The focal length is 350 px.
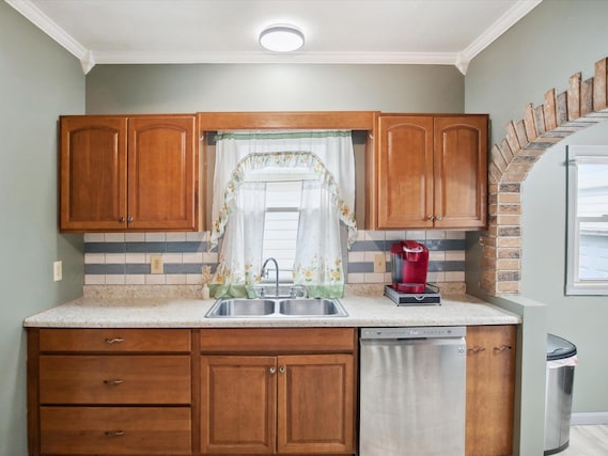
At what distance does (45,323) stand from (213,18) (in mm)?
2013

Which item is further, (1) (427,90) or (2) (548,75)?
(1) (427,90)

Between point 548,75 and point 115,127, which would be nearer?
point 548,75

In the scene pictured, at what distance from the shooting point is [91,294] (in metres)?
2.56

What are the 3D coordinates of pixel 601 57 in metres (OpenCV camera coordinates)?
(1.30, -0.75, 1.57)

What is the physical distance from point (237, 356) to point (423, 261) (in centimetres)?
137

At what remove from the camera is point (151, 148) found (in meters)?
2.29

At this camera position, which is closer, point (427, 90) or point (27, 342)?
point (27, 342)

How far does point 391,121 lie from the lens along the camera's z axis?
2.35 meters

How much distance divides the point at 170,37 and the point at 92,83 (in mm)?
729

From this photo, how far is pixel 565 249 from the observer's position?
262cm

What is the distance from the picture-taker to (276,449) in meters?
2.03

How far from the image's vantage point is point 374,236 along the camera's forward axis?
267 cm

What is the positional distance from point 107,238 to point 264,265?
119cm

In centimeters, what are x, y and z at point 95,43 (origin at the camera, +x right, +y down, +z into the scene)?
(-143, -127, 238)

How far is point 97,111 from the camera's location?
2.52 meters

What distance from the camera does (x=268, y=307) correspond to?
102 inches

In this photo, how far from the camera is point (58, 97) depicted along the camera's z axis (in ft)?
7.40

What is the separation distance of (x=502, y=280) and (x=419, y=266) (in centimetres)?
51

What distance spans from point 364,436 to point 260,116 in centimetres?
207

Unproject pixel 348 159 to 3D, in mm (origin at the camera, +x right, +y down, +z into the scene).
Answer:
(325, -497, 2567)
